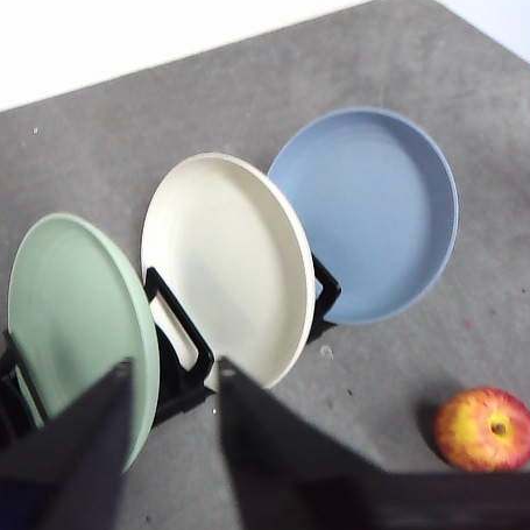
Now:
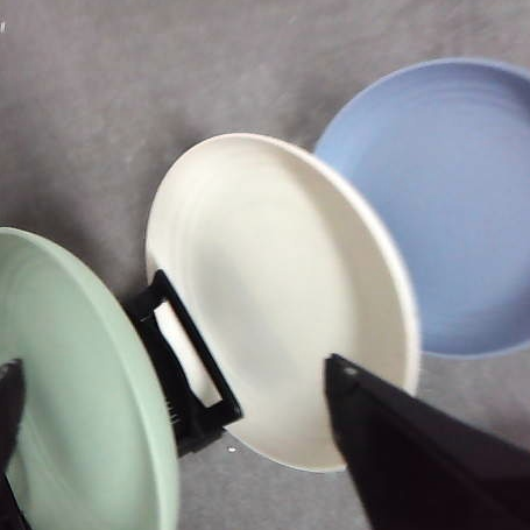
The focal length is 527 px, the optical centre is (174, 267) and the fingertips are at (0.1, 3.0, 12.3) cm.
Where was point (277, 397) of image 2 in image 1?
[239, 349]
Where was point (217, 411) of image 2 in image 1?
[197, 369]
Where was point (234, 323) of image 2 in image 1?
[206, 301]
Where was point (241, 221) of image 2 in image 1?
[205, 226]
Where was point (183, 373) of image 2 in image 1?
[173, 351]
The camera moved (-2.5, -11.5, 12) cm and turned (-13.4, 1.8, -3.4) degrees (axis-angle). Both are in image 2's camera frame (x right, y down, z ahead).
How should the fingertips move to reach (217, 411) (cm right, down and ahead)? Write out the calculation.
In image 1: (197, 369)
Lens distortion: small
With the camera's turn undone = (197, 369) rotated by (13.4, -1.8, 3.4) degrees = (178, 245)
Disparity in y = 245 − 411 = -166 px
Pixels from centre = 245 − 267 = -22 px
Depth = (focal length × move down − pixels from centre × move ahead) / disparity = (527 × (-11.5) − (-22) × 12) / (-166) = (-6060.5 − (-264)) / (-166) = -5796.5 / (-166) = 34.9 cm
Right of the camera = (x − centre x) × depth / focal length = (217 − 174) × 34.9 / 527 = 2.8 cm
Down from the camera = (y − centre y) × depth / focal length = (411 − 267) × 34.9 / 527 = 9.5 cm
Offset = (right, down, depth) − fingertips = (2.8, 9.5, 34.9) − (0.1, 3.0, 12.3) = (2.7, 6.5, 22.6) cm
Would the fingertips close on that exact spot? no
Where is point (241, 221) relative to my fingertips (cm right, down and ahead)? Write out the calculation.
In image 1: (205, 226)
Lens distortion: small
With the camera's turn undone = (205, 226) rotated by (13.4, -1.8, 3.4) degrees = (196, 99)
Disparity in y = 99 − 221 = -122 px
Pixels from centre = 99 − 267 = -168 px
Depth = (focal length × move down − pixels from centre × move ahead) / disparity = (527 × (-11.5) − (-168) × 12) / (-122) = (-6060.5 − (-2016)) / (-122) = -4044.5 / (-122) = 33.2 cm
Right of the camera = (x − centre x) × depth / focal length = (241 − 174) × 33.2 / 527 = 4.2 cm
Down from the camera = (y − centre y) × depth / focal length = (221 − 267) × 33.2 / 527 = -2.9 cm
Offset = (right, down, depth) − fingertips = (4.2, -2.9, 33.2) − (0.1, 3.0, 12.3) = (4.1, -5.9, 20.9) cm
Would the fingertips close on that exact spot? no
